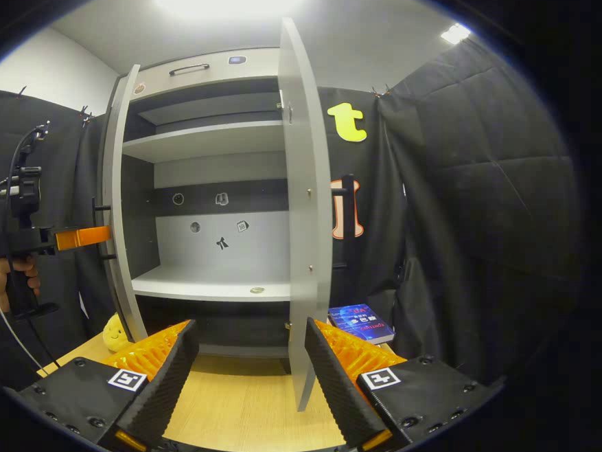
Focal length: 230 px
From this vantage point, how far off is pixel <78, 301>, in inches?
9.5in.
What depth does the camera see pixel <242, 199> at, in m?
0.299m.
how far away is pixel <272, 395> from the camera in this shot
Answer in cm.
17.7cm.
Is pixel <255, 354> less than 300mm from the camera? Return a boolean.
True
